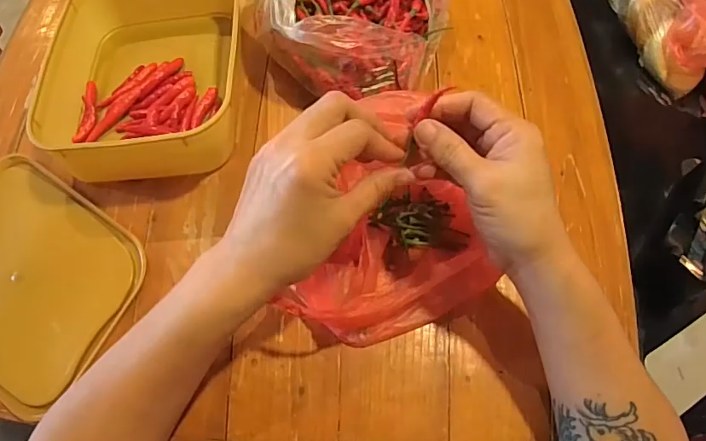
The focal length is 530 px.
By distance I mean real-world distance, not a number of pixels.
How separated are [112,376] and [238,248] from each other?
0.10 meters

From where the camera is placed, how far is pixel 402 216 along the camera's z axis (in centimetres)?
37.2

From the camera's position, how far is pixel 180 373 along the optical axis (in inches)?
10.78

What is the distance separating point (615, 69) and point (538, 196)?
0.44 metres

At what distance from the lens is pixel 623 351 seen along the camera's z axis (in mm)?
278

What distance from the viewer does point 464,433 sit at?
327 mm

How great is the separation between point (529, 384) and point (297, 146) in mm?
225

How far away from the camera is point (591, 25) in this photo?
0.61 metres

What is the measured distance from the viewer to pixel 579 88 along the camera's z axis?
1.456ft

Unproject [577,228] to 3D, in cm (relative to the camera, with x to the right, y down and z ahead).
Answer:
(17.8, 0.5, 39.2)

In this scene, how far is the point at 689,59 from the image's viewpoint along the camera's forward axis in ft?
1.58

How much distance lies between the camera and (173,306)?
27.6cm

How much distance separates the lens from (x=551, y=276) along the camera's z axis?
0.917ft

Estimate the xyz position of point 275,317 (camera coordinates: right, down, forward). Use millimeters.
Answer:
(-53, 66, 351)

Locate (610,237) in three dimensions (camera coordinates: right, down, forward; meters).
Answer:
(0.207, 0.011, 0.389)
